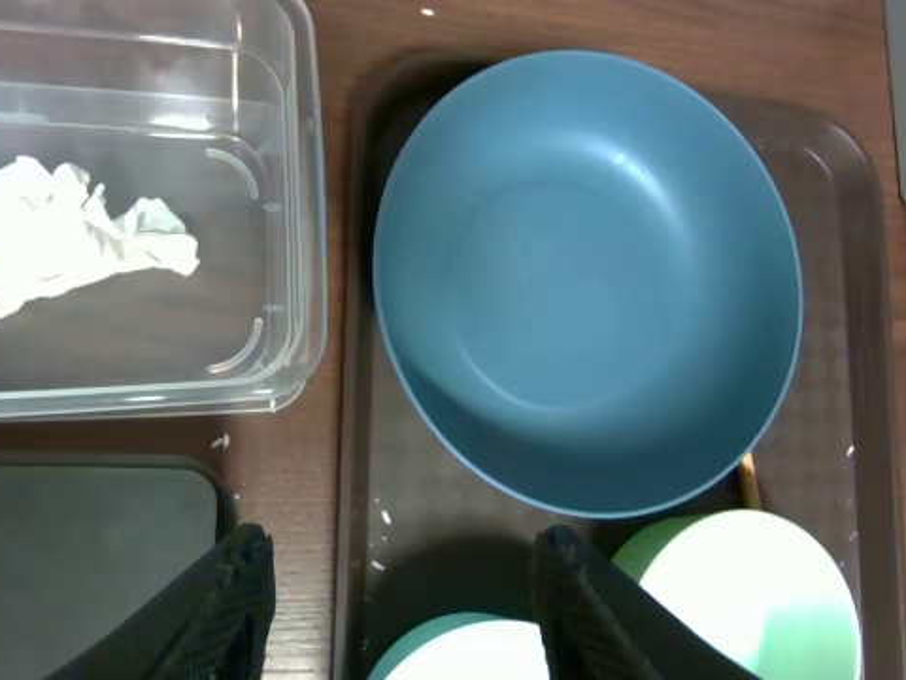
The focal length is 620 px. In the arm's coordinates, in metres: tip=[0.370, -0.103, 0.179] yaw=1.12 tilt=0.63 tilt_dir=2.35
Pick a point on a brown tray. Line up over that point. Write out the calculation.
Brown tray: at (436, 535)
Where the gripper would land: (299, 468)
Offset right in the image ≈ 0.065 m
Offset up in the image ≈ -0.031 m
Image right, in the arm's axes = (cos(yaw), sin(yaw)) = (cos(1.12), sin(1.12)) = (0.436, 0.900)
Image up, in the arm's axes = (-sin(yaw), cos(yaw)) = (-0.900, 0.436)
Move = offset right * image right + offset up * image up = 0.065 * (0.436, 0.900) + (-0.031) * (-0.900, 0.436) = (0.056, 0.045) m
Target = tip + move = (0.370, -0.103) + (0.056, 0.045) = (0.426, -0.058) m
Distance to move = sqrt(0.056^2 + 0.045^2) = 0.072 m
Lined up already (within 0.02 m)? 0.072 >= 0.02, so no
